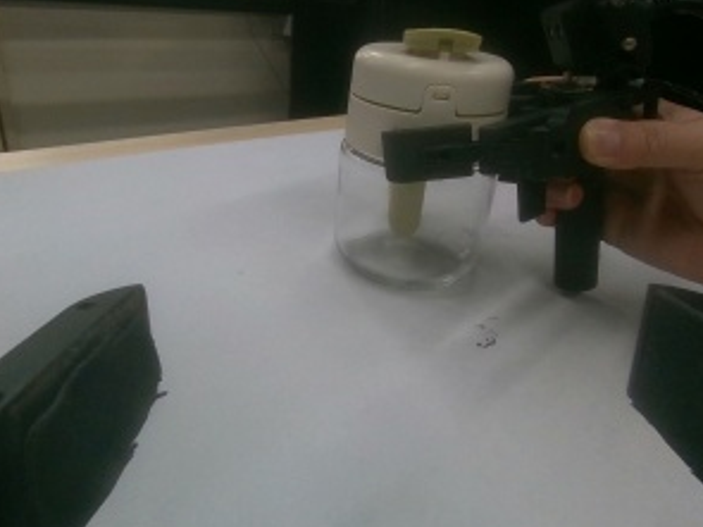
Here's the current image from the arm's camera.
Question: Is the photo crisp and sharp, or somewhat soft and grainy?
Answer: Somewhat soft and grainy

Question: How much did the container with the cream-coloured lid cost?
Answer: Can't tell from the photo

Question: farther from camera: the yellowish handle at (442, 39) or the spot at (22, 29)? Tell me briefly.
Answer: the spot at (22, 29)

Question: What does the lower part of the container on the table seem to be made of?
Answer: It seems to be made of clear glass or plastic.

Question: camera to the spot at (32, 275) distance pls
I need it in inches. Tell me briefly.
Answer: It's 9.8 inches away.

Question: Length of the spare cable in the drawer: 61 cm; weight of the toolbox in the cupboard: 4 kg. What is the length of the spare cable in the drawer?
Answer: 61 cm

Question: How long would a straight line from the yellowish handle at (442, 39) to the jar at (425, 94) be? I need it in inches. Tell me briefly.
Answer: The distance is about 1.2 inches.

